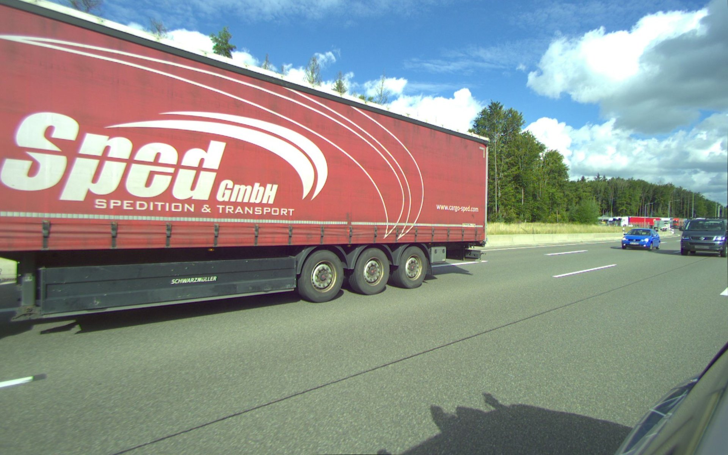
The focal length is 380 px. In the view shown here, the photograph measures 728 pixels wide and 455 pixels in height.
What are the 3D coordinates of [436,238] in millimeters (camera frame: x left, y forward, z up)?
(-1932, 9325, -363)

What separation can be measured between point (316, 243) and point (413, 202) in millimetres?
2638

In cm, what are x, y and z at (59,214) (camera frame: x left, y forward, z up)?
(362, 454, 10)

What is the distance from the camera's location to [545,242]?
98.2 feet

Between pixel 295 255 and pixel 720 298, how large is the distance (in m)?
8.81

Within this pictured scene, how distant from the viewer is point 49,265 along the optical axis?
5.26m

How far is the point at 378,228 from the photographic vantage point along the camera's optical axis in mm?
8017

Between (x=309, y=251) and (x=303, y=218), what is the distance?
2.95ft

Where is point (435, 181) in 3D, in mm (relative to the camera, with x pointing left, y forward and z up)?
(-1896, 9306, 996)

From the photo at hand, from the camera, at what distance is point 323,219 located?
7.10 meters

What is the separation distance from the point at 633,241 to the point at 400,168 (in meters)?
24.1

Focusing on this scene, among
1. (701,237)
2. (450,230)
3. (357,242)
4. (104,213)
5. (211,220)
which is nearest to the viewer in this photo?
(104,213)

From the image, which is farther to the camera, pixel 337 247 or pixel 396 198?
pixel 396 198

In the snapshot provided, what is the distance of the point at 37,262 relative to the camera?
4.93m

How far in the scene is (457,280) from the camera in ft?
32.7

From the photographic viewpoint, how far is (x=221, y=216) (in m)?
5.90

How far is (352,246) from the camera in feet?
25.6

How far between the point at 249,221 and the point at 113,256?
6.64ft

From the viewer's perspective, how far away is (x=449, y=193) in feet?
31.6

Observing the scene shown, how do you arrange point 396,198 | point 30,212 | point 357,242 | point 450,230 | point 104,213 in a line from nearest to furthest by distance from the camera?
point 30,212
point 104,213
point 357,242
point 396,198
point 450,230

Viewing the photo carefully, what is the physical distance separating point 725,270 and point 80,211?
1801 cm

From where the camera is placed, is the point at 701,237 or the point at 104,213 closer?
the point at 104,213

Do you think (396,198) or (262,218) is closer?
(262,218)
